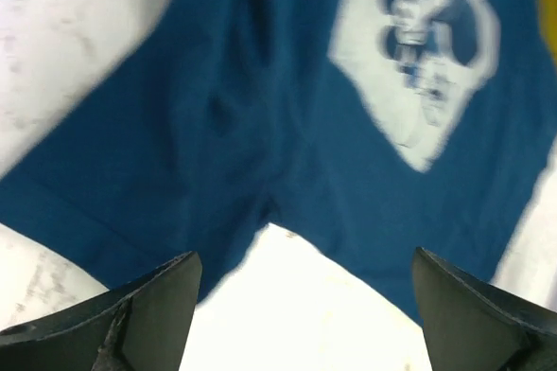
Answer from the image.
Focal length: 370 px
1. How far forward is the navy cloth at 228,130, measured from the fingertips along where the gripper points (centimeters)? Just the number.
10
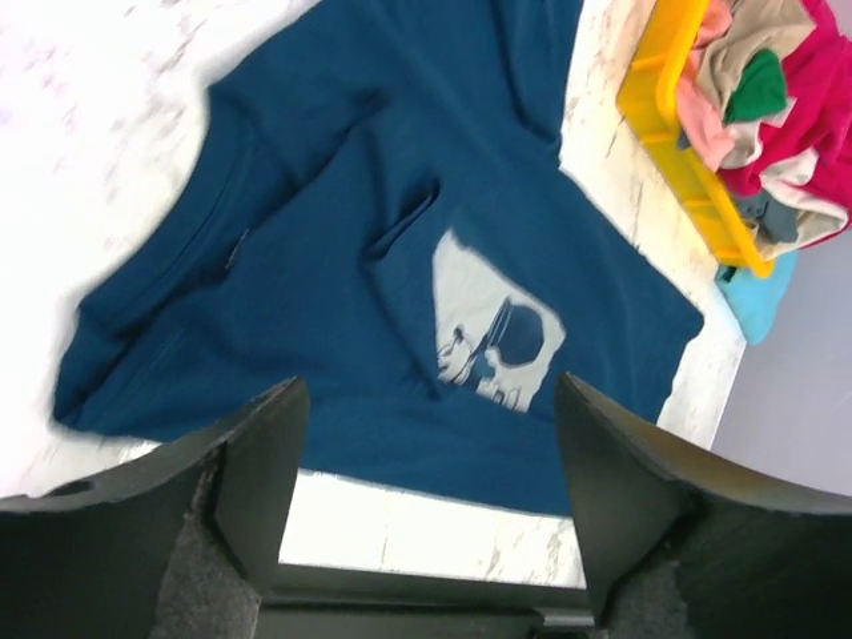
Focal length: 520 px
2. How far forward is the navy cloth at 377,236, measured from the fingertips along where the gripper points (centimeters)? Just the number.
19
